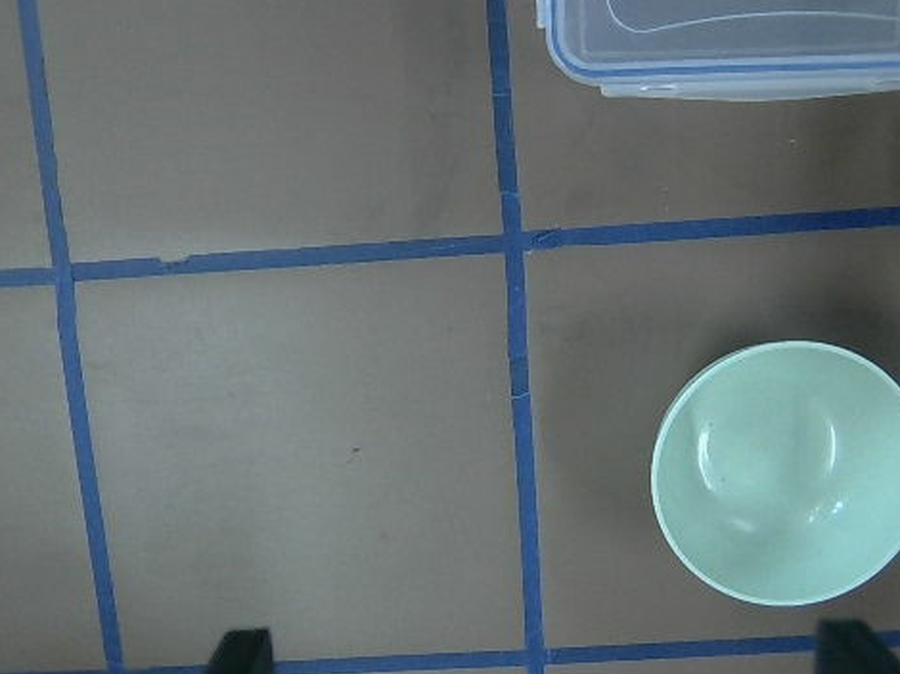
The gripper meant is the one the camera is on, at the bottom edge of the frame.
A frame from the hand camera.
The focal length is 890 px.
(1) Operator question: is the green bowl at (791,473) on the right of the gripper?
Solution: Yes
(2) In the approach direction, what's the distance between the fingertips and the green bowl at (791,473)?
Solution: 12.5 inches
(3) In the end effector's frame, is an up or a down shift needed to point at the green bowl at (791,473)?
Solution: Down
